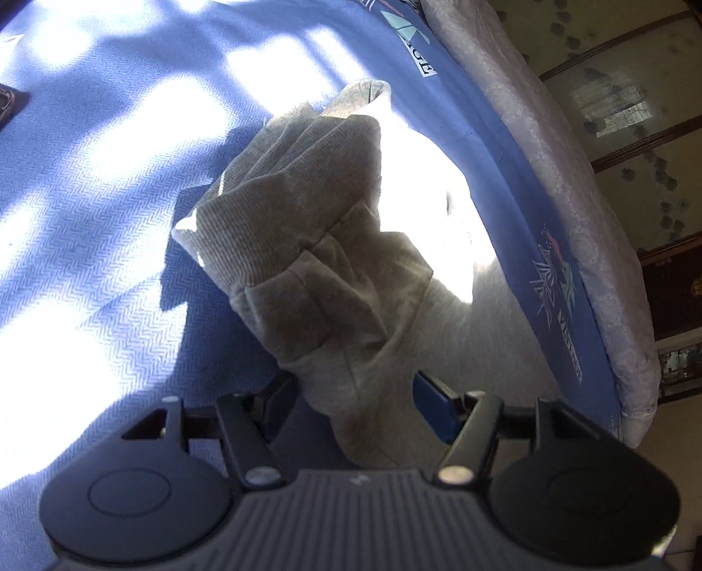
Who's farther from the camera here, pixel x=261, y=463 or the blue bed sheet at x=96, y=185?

blue bed sheet at x=96, y=185

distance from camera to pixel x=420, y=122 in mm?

335

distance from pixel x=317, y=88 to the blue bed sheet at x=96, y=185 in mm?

198

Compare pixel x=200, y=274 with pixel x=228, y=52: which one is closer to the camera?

pixel x=200, y=274

